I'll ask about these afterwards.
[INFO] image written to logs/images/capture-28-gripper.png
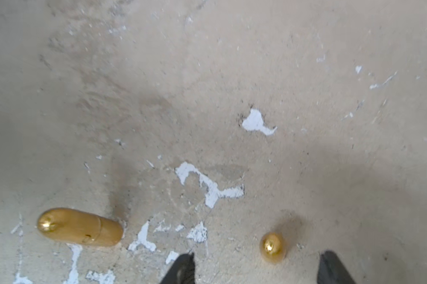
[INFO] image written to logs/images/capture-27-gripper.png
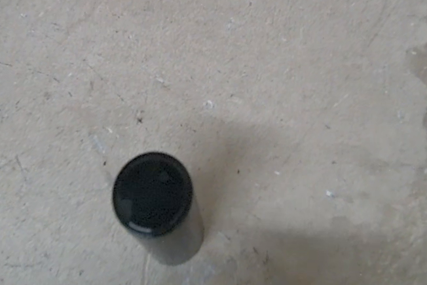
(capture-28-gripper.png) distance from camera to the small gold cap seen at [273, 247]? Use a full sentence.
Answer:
The small gold cap seen at [273, 247] lies at roughly 18.2 centimetres from the camera.
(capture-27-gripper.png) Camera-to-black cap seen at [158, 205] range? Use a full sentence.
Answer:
The z-distance from the camera to the black cap seen at [158, 205] is 10.7 centimetres.
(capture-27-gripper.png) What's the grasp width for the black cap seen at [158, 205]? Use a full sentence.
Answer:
A gripper closing on the black cap seen at [158, 205] needs an opening of about 2.0 centimetres.
